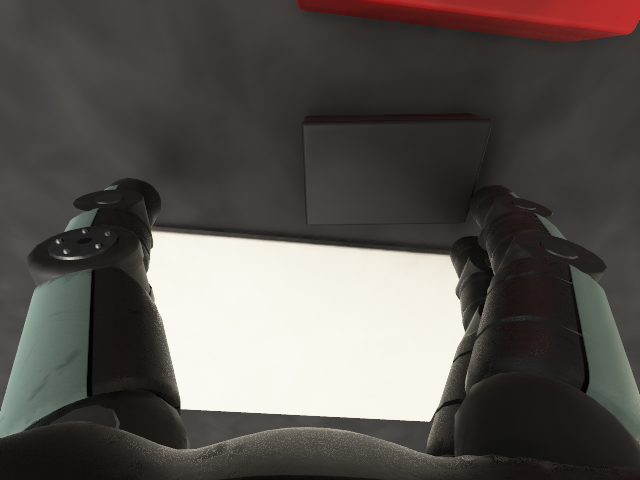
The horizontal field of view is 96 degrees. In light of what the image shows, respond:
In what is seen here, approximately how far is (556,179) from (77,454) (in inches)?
9.02

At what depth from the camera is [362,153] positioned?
0.460 ft

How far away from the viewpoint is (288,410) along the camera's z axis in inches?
11.05

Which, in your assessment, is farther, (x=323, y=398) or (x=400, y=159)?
(x=323, y=398)

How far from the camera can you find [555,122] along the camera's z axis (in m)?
0.157

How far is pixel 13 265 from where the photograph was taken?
0.666ft

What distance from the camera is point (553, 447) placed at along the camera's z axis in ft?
0.123

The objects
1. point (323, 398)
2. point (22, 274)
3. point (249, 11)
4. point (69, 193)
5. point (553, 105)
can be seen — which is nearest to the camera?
point (249, 11)

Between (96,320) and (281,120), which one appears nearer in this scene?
(96,320)

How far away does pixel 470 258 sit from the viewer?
0.454 feet

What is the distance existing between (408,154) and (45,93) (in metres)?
0.190

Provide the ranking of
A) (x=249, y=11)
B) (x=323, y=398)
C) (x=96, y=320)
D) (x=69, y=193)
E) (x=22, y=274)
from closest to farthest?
1. (x=96, y=320)
2. (x=249, y=11)
3. (x=69, y=193)
4. (x=22, y=274)
5. (x=323, y=398)

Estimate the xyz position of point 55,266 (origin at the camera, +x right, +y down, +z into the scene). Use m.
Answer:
(-0.070, 0.007, 0.076)

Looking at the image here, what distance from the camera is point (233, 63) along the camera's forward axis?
14.2 cm

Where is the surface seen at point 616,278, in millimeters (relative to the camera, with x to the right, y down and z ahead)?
(218, 28, 211)

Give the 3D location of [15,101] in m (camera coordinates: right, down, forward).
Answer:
(-0.160, -0.073, 0.151)

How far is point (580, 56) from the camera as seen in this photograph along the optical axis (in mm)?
141

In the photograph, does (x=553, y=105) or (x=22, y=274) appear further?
(x=22, y=274)

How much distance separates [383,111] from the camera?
154 mm

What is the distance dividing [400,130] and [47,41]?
0.175 metres

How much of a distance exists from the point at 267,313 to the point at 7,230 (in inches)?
7.08

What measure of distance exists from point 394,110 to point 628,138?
0.441 feet

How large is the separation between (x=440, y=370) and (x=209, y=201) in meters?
0.234
